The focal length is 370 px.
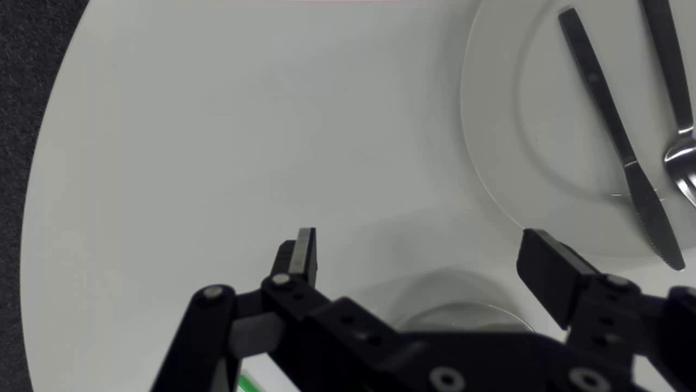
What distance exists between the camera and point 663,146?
270 mm

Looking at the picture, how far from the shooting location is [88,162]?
1.002 feet

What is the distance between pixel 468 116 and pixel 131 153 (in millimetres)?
262

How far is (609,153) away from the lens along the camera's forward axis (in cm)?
27.4

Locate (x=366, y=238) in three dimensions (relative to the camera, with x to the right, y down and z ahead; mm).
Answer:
(20, 35, 308)

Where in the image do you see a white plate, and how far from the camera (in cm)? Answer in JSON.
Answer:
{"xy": [492, 131], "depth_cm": 26.6}

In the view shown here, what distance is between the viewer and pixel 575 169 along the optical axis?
0.278m

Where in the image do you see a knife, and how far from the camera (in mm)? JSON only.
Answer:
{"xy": [609, 114], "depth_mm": 264}

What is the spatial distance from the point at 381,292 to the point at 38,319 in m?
0.324

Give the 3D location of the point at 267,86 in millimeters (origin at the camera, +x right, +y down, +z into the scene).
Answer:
(-57, -82, 281)

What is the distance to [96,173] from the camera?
1.009 feet

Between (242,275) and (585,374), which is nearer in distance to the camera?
(585,374)

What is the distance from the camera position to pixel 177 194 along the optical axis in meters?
0.308

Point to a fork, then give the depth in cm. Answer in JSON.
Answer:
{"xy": [671, 70], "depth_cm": 25.5}

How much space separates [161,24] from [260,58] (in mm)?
77

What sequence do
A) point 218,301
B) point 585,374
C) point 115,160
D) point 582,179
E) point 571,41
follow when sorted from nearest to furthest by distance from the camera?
point 585,374 < point 218,301 < point 571,41 < point 582,179 < point 115,160

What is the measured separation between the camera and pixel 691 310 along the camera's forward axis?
0.099 meters

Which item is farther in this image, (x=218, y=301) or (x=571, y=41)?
(x=571, y=41)

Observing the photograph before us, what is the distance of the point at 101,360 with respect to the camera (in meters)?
0.360

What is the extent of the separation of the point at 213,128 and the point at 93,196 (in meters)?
0.123
